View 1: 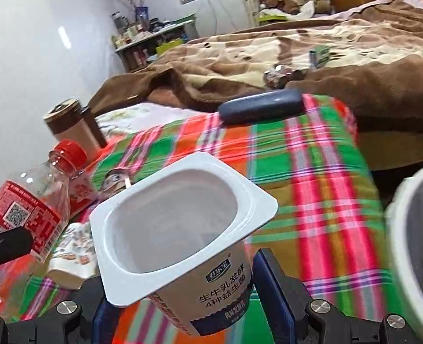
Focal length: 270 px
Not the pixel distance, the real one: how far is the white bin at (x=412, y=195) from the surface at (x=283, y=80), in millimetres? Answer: 589mm
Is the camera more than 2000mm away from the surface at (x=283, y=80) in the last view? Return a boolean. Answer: false
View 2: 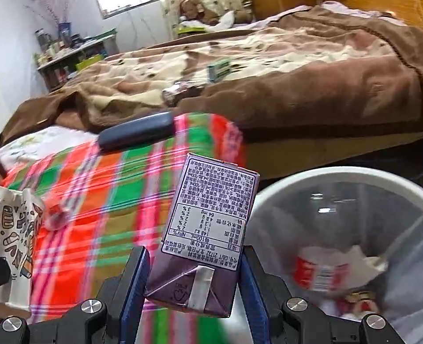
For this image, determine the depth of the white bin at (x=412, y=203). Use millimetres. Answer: 231mm
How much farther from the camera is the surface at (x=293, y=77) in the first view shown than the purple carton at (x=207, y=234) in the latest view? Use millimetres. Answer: 619mm
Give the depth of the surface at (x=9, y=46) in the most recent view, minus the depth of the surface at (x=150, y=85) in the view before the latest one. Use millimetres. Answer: 659mm
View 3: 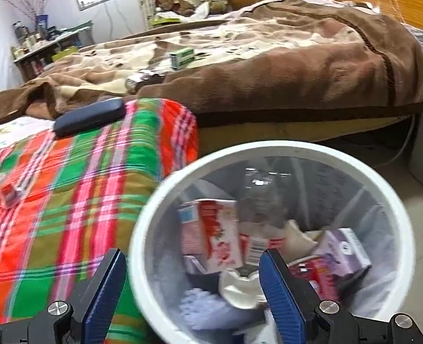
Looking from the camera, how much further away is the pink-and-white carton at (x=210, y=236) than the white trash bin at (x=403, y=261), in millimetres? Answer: 95mm
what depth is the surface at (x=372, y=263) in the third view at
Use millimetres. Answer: 214mm
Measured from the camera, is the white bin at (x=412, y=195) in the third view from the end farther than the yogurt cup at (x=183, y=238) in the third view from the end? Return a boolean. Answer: true
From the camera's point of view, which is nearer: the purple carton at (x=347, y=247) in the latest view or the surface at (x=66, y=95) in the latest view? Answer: the purple carton at (x=347, y=247) in the latest view
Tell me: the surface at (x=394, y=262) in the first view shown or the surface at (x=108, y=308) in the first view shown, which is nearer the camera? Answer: the surface at (x=108, y=308) in the first view shown
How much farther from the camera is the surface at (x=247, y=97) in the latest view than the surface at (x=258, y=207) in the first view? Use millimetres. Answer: 568mm
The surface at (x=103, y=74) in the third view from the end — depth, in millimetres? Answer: 2055mm
